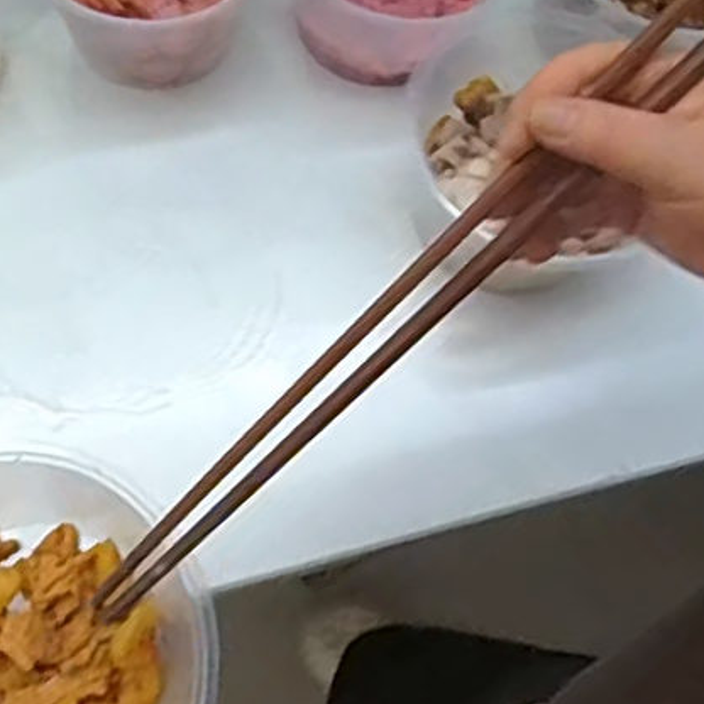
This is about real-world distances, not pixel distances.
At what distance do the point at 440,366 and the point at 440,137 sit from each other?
0.16 m

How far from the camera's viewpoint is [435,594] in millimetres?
1204

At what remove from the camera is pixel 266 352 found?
610 millimetres

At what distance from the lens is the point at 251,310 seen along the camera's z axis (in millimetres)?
618

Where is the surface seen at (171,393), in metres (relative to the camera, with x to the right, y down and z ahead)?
(-0.112, 0.025, 0.604)

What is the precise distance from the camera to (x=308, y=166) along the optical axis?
2.150ft

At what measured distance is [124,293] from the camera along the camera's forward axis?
2.016 feet

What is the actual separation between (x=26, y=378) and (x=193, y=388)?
0.10m

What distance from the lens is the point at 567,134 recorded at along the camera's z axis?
33.9 centimetres

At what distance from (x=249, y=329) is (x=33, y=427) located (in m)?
0.14

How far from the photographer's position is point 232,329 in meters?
0.61

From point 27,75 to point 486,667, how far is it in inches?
21.41

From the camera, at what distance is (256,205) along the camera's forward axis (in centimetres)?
64.3

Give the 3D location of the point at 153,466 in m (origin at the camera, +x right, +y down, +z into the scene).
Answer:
(-0.121, 0.068, 0.592)

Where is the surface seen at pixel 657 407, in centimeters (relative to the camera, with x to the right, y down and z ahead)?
(19.3, 3.2, 65.9)

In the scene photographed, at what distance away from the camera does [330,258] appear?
633mm

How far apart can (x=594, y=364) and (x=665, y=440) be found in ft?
0.20

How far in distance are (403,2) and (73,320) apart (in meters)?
0.32
